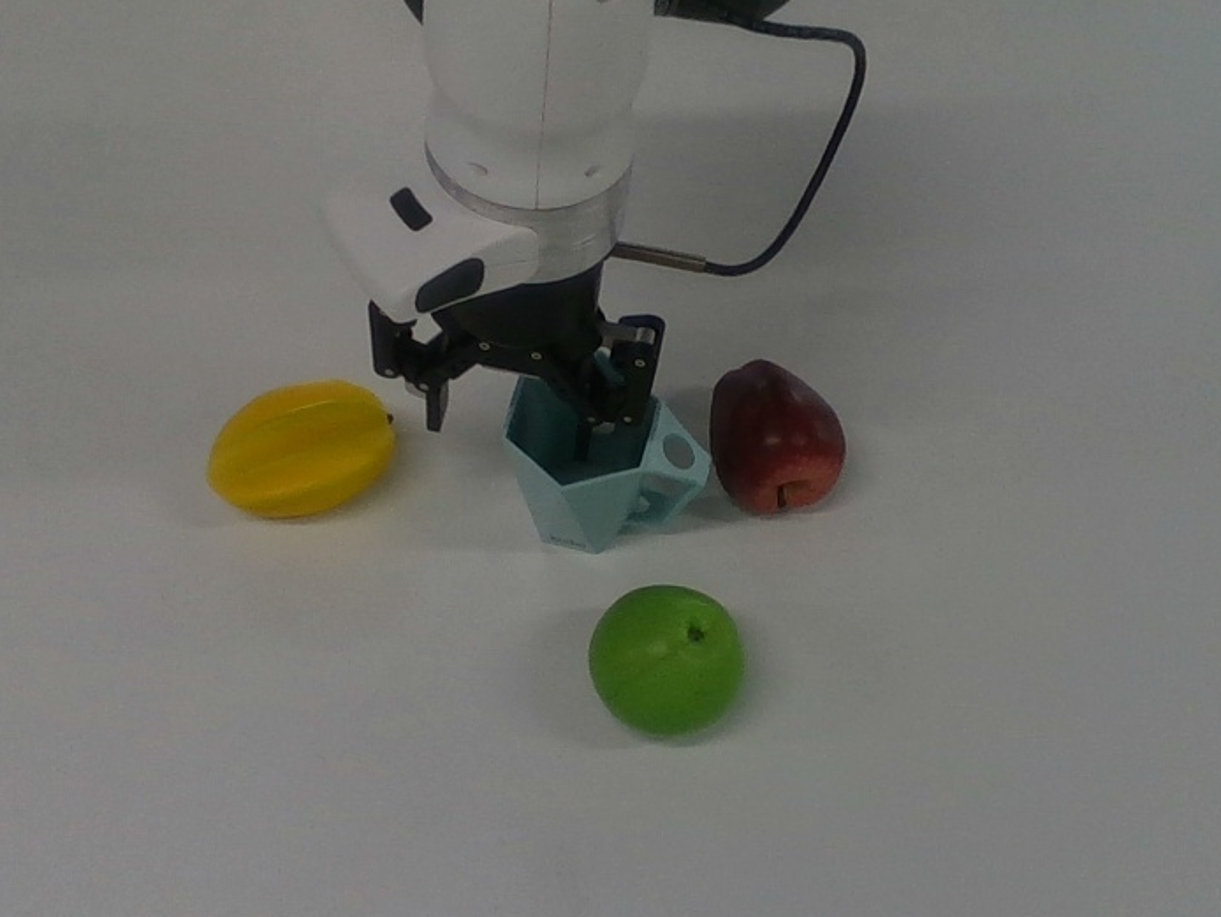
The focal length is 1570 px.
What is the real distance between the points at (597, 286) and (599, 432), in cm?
11.5
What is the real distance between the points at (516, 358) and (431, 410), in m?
0.074
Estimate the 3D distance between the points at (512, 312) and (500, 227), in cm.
6.6
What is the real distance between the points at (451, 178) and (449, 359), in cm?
14.8
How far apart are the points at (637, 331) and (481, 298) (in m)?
0.093
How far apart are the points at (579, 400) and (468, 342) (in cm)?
6.7
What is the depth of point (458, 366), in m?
0.772
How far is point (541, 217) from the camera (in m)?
0.633
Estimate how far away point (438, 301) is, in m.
0.648
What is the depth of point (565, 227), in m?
0.643
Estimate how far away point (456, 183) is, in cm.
63.3
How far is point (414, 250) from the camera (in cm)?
63.6
